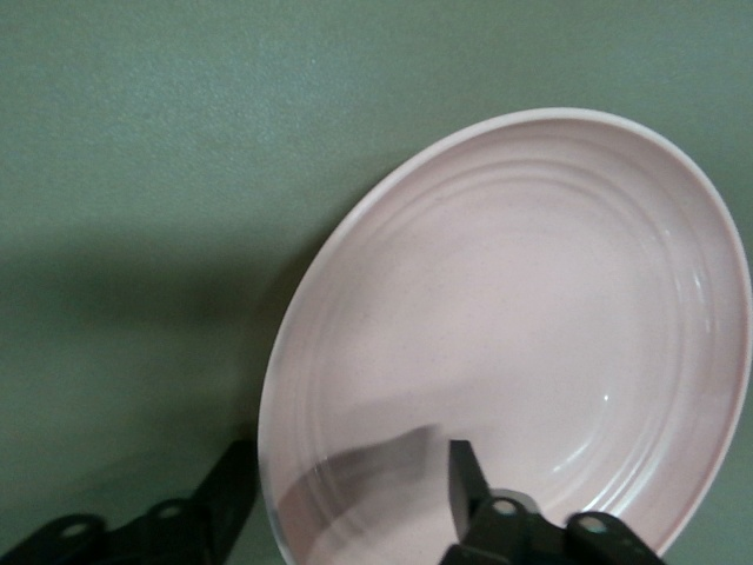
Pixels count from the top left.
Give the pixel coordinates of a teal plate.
I'd need a view that shows the teal plate, and this one doesn't.

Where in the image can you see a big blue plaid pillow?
I can't tell, because I don't see any big blue plaid pillow.

